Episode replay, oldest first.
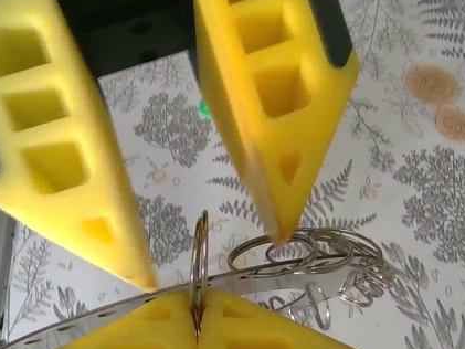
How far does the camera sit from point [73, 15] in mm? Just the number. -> 113
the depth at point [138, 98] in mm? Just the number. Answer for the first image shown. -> 344
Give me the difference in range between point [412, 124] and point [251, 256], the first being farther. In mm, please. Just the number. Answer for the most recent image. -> 54
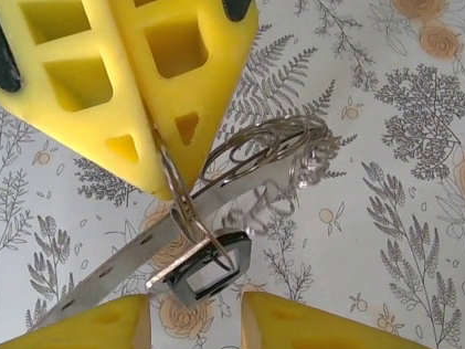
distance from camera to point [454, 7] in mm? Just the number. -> 327
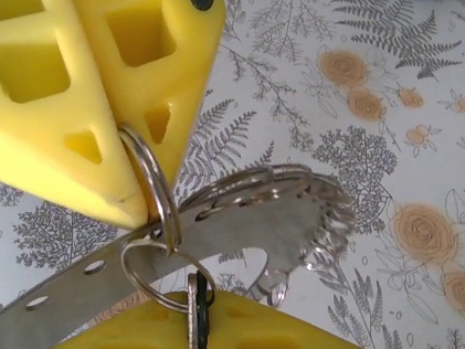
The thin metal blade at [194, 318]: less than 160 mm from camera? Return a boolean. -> True
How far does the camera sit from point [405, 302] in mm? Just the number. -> 264
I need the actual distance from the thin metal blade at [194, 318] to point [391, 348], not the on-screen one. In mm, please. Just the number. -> 210
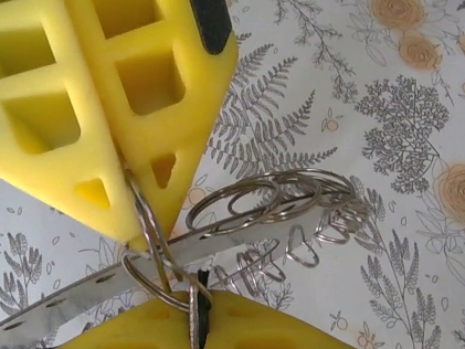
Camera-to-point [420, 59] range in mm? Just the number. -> 311
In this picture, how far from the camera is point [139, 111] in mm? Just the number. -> 82
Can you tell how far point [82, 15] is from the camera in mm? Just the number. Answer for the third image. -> 66
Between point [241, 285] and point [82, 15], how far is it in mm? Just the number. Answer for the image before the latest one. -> 212
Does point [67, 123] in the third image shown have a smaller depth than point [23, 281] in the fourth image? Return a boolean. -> True
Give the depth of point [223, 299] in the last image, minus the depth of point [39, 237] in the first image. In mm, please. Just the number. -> -192
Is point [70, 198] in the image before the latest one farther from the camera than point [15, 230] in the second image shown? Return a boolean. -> False
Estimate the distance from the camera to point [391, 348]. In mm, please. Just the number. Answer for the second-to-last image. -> 250
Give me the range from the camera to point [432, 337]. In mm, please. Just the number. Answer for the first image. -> 250
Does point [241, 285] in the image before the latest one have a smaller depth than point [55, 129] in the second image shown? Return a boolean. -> False
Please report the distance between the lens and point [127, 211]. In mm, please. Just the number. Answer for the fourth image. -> 72
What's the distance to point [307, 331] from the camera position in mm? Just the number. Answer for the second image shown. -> 75
